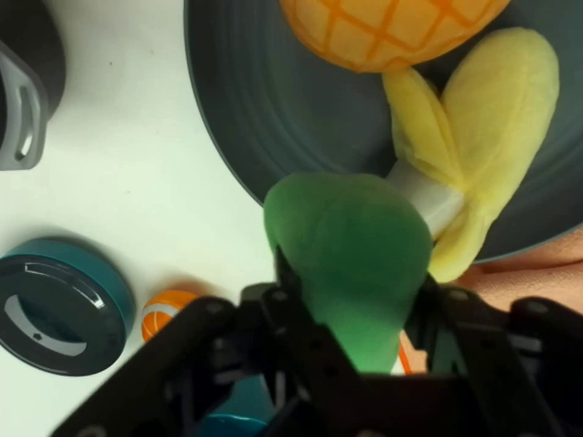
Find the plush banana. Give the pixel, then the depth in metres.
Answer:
(487,140), 0.209 metres

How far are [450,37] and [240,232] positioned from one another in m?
0.179

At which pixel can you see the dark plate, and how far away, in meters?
(285, 115), 0.262 meters

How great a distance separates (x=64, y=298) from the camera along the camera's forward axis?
0.299 meters

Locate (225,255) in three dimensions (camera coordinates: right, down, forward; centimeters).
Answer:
(-4.7, 2.6, 31.4)

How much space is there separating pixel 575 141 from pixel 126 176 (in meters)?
0.268

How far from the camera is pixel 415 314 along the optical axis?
5.64 inches

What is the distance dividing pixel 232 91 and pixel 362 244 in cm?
13.6

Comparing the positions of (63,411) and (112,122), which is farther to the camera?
(63,411)

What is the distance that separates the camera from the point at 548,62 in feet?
0.679

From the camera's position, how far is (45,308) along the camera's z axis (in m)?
0.304

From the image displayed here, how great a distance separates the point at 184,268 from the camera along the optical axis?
0.321 metres

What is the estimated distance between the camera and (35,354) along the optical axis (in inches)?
12.90

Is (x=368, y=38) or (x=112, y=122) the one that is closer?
(x=368, y=38)

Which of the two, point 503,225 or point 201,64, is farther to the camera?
point 503,225

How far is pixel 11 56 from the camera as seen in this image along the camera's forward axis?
7.20 inches

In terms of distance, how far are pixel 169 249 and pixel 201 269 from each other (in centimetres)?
2.8

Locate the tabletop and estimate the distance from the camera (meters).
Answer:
(138, 151), 0.280 meters

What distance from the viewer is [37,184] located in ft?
0.962

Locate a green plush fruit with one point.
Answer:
[351, 243]

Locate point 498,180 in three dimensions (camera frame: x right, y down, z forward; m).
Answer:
(0.093, -0.017, 0.210)
